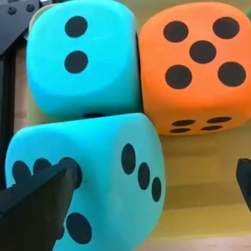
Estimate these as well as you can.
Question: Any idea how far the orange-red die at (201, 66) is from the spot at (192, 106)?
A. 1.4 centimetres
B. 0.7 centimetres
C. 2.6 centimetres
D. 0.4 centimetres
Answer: C.

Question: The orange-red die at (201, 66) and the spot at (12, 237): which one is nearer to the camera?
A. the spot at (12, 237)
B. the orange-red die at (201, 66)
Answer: A.

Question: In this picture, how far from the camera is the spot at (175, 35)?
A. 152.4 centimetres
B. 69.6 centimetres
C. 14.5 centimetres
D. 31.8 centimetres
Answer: C.

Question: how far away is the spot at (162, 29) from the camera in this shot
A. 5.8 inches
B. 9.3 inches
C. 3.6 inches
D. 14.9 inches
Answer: A.

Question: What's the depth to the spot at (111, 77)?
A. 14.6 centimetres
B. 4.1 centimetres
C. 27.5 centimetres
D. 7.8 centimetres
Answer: A.

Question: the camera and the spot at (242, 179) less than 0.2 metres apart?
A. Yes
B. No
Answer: A.

